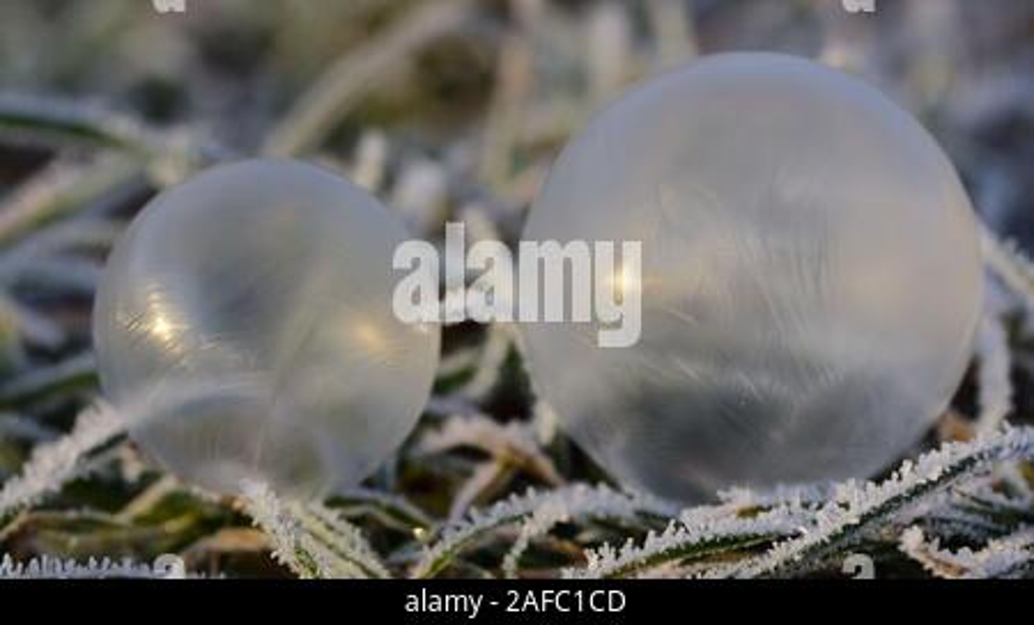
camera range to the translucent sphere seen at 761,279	23.9cm
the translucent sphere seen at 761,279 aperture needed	4.4cm
